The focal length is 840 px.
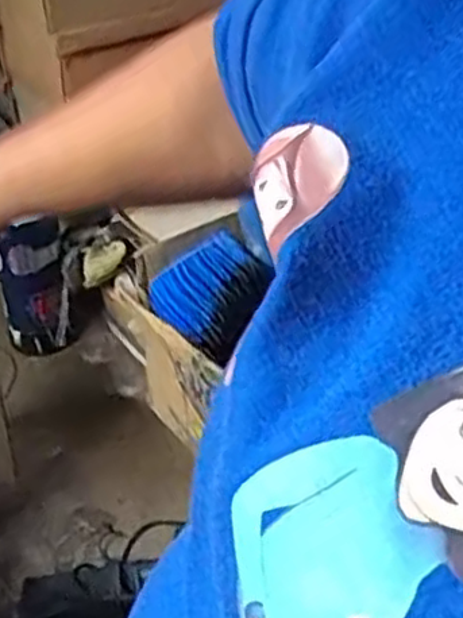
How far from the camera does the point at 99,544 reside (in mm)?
930

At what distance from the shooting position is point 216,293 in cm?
88.1

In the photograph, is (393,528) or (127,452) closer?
(393,528)

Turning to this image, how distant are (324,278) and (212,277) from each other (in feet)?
2.27

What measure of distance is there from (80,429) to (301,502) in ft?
3.03

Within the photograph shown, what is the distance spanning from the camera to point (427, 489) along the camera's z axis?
172 mm

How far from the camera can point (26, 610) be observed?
0.85 metres

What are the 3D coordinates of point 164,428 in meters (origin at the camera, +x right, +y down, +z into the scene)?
(-0.089, 0.158, 1.094)

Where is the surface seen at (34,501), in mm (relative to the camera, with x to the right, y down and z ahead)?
(-235, 231, 983)

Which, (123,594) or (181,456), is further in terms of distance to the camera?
(181,456)

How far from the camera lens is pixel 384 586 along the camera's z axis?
0.538 feet

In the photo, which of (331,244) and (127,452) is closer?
(331,244)

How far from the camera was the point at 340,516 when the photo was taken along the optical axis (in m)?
0.18

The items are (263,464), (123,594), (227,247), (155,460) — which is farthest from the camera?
(155,460)

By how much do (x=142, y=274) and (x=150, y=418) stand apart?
0.22 meters

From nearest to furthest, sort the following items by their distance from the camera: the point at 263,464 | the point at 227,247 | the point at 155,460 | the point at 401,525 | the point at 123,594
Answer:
the point at 401,525, the point at 263,464, the point at 123,594, the point at 227,247, the point at 155,460

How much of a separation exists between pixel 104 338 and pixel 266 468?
40.52 inches

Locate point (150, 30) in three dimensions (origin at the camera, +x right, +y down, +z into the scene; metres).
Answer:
(-0.106, -0.359, 1.099)

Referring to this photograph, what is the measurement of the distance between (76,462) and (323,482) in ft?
2.94

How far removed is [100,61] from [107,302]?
12.43 inches

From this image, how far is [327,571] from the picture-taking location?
0.17 meters

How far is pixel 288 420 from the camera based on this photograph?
0.19 metres

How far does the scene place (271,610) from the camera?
17.9 centimetres
